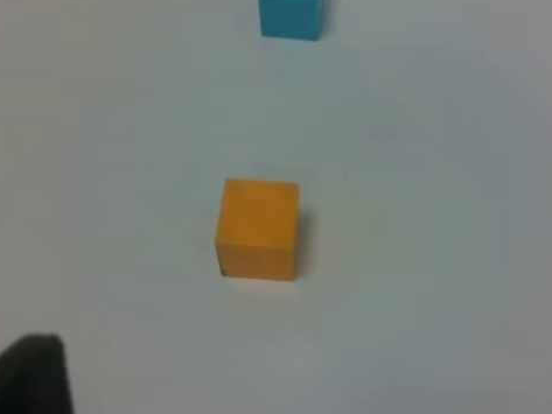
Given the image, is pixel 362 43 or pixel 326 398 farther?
pixel 362 43

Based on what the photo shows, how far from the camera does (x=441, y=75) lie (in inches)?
18.02

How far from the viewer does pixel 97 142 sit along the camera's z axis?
436 mm

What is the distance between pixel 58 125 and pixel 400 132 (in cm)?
21.1

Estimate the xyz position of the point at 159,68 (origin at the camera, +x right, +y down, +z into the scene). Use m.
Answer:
(-0.077, -0.092, 0.470)

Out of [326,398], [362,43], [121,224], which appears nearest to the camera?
[326,398]

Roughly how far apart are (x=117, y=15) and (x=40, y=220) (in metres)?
0.172

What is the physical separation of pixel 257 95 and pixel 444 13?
14.7 centimetres

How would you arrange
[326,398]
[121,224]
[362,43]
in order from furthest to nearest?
[362,43] > [121,224] > [326,398]

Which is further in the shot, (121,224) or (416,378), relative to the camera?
(121,224)

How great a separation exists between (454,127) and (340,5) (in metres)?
0.131

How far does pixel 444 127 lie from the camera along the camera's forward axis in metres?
0.433

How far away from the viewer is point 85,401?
34.7 centimetres

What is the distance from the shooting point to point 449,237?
1.282ft

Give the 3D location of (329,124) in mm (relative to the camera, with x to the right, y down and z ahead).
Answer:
(33, -51, 439)

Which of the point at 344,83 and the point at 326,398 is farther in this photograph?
the point at 344,83

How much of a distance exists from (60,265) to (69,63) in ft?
0.505

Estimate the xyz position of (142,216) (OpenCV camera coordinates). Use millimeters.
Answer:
(-75, 5, 405)

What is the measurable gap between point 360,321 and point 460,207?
0.092 m

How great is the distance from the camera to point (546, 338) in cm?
35.7

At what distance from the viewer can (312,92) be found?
45.4cm

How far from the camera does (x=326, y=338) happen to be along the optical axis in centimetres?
36.1

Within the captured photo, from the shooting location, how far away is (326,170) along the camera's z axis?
1.376ft
